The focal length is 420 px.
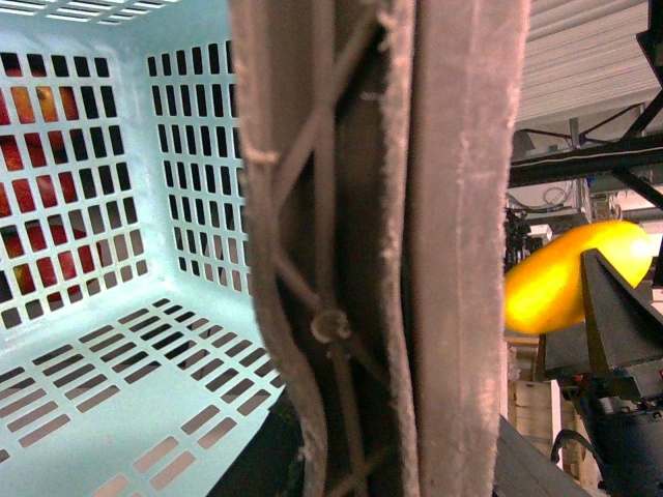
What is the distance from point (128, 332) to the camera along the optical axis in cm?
27.9

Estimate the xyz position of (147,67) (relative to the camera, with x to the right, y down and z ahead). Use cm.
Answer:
(-11.9, -12.1, 26.7)

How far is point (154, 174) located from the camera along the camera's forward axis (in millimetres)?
296

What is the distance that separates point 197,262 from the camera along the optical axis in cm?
31.0

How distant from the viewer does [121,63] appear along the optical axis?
0.26m

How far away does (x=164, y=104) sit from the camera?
0.27 meters

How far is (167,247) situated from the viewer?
0.31 metres

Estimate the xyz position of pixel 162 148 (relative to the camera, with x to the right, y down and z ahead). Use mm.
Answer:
(-121, -76, 294)

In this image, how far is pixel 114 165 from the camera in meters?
0.27

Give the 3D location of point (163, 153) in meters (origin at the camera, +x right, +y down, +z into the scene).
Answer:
(-0.118, -0.071, 0.290)

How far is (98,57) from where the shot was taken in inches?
9.92

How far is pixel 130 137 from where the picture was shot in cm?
27.9
